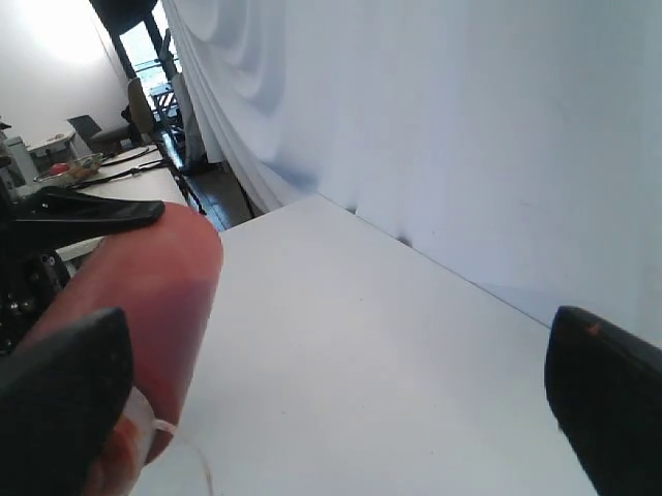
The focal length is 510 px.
Answer this for the image: the spot at pixel (x=141, y=172) closer to the camera than the spot at pixel (x=483, y=286)? Reply YES or NO. NO
How far from the spot at pixel (x=425, y=161) is the spot at pixel (x=420, y=119)? 5.6 centimetres
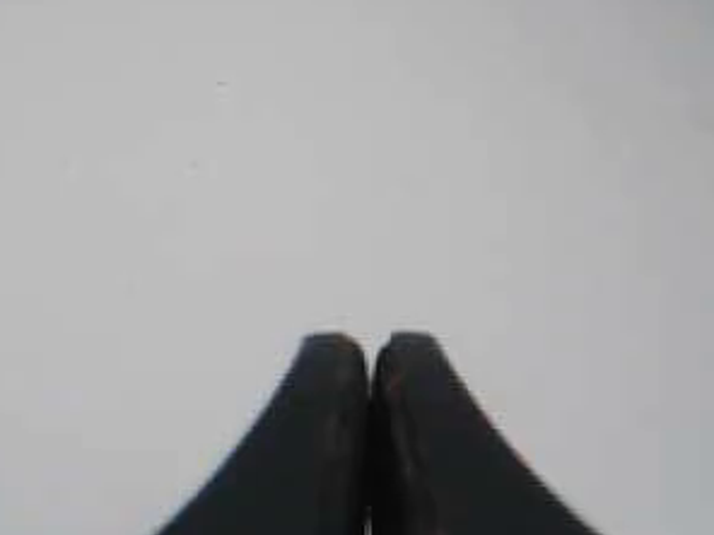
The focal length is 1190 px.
Answer this for the image: the spot at pixel (x=20, y=495) closer to the camera than the spot at pixel (x=240, y=167)? Reply YES or NO. YES
How far from the spot at pixel (x=669, y=312) is the spot at pixel (x=20, y=495)? 20.1 centimetres
